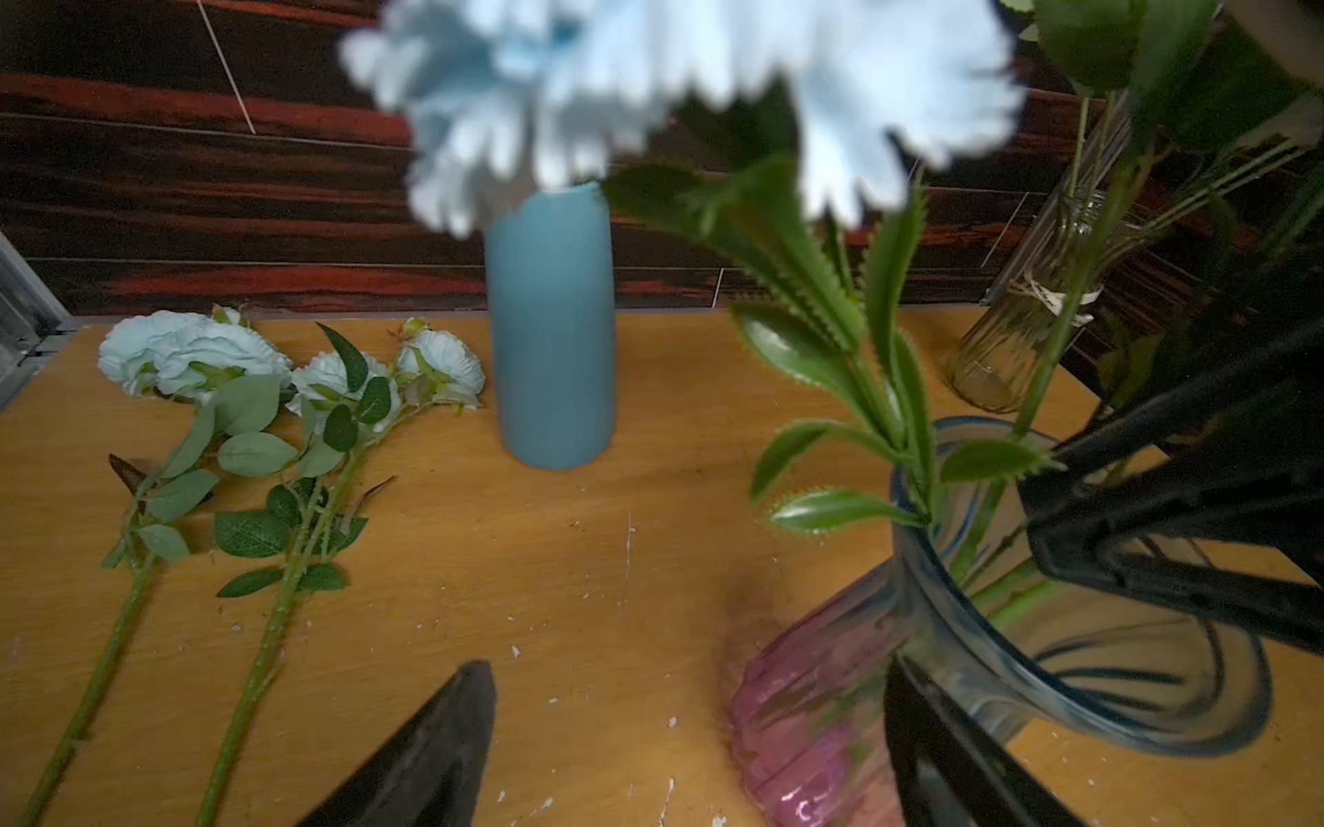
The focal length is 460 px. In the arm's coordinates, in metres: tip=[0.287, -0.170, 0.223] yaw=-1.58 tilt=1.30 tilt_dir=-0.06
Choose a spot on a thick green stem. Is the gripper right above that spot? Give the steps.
Thick green stem: at (131, 610)
Where the gripper would land: below the picture
Error right in the picture ≈ -0.286 m
Error up in the picture ≈ 0.093 m
Picture right, in the arm's axes = (cos(yaw), sin(yaw)) = (cos(-1.58), sin(-1.58)) = (-0.009, -1.000)
Picture up, in the arm's axes = (-sin(yaw), cos(yaw)) = (1.000, -0.009)
Move = error right × picture right + error up × picture up = -0.286 × (-0.009, -1.000) + 0.093 × (1.000, -0.009) = (0.096, 0.285) m
Goal = tip + move = (0.287, -0.170) + (0.096, 0.285) = (0.383, 0.115) m
Distance to move = √(0.096² + 0.285²) = 0.301 m
Lined up (within 0.02 m)? 0.301 ≥ 0.02, so no
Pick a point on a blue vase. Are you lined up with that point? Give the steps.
Blue vase: at (549, 245)
Where the gripper would land: below the picture
Error right in the picture ≈ -0.071 m
Error up in the picture ≈ 0.228 m
Picture right, in the arm's axes = (cos(yaw), sin(yaw)) = (cos(-1.58), sin(-1.58)) = (-0.009, -1.000)
Picture up, in the arm's axes = (-sin(yaw), cos(yaw)) = (1.000, -0.009)
Move = error right × picture right + error up × picture up = -0.071 × (-0.009, -1.000) + 0.228 × (1.000, -0.009) = (0.229, 0.069) m
Goal = tip + move = (0.287, -0.170) + (0.229, 0.069) = (0.516, -0.101) m
Distance to move = √(0.229² + 0.069²) = 0.239 m
Lined up (within 0.02 m)? 0.239 ≥ 0.02, so no
